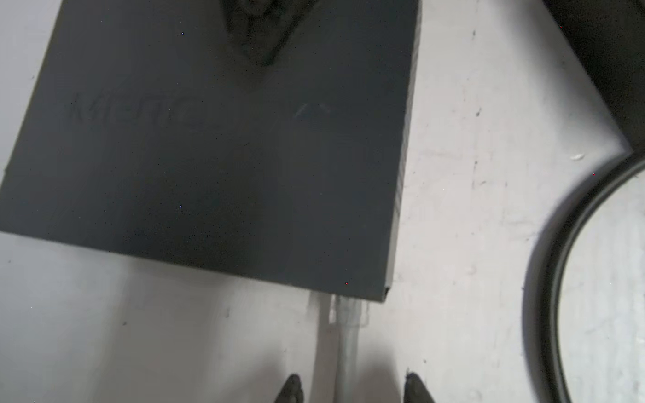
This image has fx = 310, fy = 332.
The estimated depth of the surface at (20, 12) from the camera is 209mm.
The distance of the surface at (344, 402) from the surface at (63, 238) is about 120mm.
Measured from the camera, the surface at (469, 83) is 115mm away.
